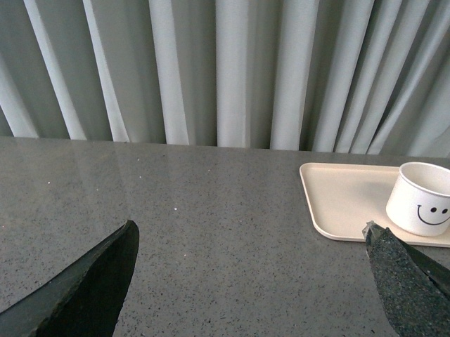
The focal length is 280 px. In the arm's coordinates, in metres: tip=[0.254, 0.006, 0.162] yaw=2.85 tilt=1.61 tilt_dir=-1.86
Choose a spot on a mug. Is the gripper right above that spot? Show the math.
Mug: pixel (421, 200)
Spot straight below the gripper: below the image
Gap right in the image ≈ 0.271 m
Gap up in the image ≈ 0.243 m
Image right, in the arm's axes = (cos(yaw), sin(yaw)) = (cos(2.85), sin(2.85)) = (-0.958, 0.287)
Image up, in the arm's axes = (-sin(yaw), cos(yaw)) = (-0.287, -0.958)
Move = gap right · image right + gap up · image up = 0.271 · (-0.958, 0.287) + 0.243 · (-0.287, -0.958) = (-0.329, -0.155) m
Goal = tip + move = (0.254, 0.006) + (-0.329, -0.155) = (-0.075, -0.149) m
Length of the move = √((-0.329)² + (-0.155)²) = 0.364 m
Lined up (within 0.02 m)? 0.364 ≥ 0.02, so no
